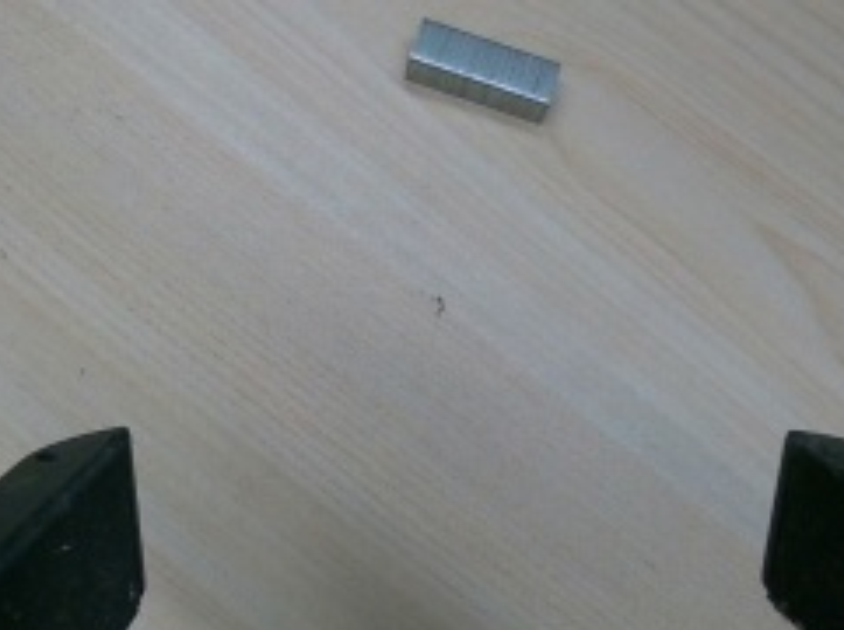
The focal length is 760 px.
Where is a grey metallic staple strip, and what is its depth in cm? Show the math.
Location: (474, 68)
Edges: (415, 49), (551, 94)
Apparent size = sqrt((551 - 415)^2 + (94 - 49)^2) = 143 px
True size: about 3.4 cm
Distance from the camera = focal length * true size / apparent size = 760 * 3.4 / 143 = 18.1 cm
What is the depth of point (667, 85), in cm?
19.5
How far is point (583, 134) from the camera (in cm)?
18.9
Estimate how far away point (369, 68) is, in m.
0.188
